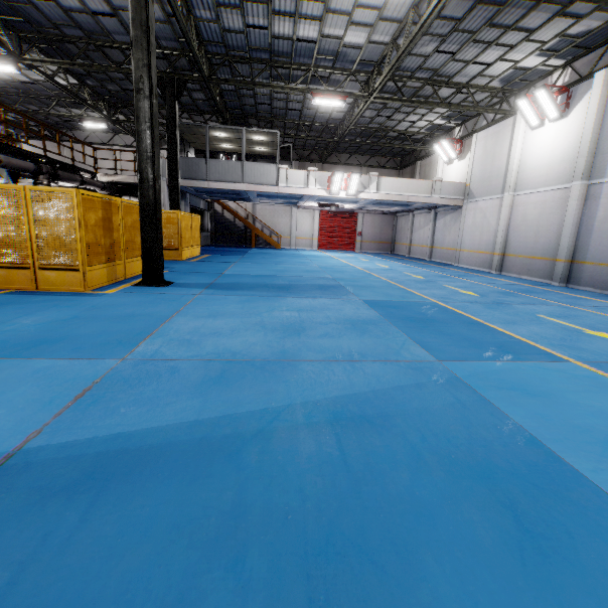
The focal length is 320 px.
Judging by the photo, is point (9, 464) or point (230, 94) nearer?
point (9, 464)

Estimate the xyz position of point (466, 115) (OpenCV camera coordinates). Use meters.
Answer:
(10.00, -11.60, 19.37)

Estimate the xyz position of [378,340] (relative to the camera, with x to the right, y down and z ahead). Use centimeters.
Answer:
(118, 57, 503)

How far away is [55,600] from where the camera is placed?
1423 millimetres

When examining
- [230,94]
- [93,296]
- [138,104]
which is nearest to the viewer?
[93,296]

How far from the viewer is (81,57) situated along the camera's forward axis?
15.4 meters

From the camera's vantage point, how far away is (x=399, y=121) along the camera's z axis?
20931 millimetres

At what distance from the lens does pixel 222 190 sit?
21.0m

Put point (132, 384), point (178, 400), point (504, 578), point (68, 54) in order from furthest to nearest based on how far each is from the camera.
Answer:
point (68, 54), point (132, 384), point (178, 400), point (504, 578)

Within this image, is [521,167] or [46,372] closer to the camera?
[46,372]

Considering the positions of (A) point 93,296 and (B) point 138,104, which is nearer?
(A) point 93,296

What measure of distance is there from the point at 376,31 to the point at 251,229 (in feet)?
60.2

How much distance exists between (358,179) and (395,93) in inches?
185

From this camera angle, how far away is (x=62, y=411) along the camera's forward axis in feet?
9.18

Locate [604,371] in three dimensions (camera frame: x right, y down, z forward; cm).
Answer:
(399, 90, 420)

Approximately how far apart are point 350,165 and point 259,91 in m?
14.2

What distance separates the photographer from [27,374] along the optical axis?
341 centimetres

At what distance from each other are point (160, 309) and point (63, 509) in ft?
15.5

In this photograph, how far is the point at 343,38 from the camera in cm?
1243

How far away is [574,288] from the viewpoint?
41.2ft

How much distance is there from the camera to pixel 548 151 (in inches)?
548

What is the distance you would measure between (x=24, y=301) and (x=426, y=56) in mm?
16365

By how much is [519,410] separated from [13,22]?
20.9m
